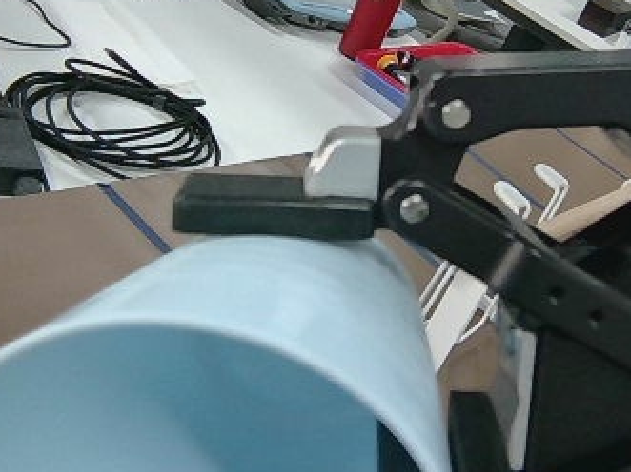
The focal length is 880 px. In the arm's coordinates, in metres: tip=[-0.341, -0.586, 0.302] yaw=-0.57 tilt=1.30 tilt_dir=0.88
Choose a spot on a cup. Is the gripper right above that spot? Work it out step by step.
Cup: pixel (203, 391)
Spot straight below the gripper: below the picture
Gap right in the picture ≈ -0.043 m
Gap up in the picture ≈ 0.021 m
Picture right, in the arm's axes = (cos(yaw), sin(yaw)) = (cos(-0.57), sin(-0.57)) = (0.842, -0.540)
Picture up, in the arm's axes = (-sin(yaw), cos(yaw)) = (0.540, 0.842)
Move = gap right × picture right + gap up × picture up = -0.043 × (0.842, -0.540) + 0.021 × (0.540, 0.842) = (-0.025, 0.041) m
Target = tip + move = (-0.341, -0.586) + (-0.025, 0.041) = (-0.366, -0.545) m
Distance to move = √((-0.025)² + 0.041²) = 0.048 m
Lined up (within 0.02 m)? 0.048 ≥ 0.02, so no
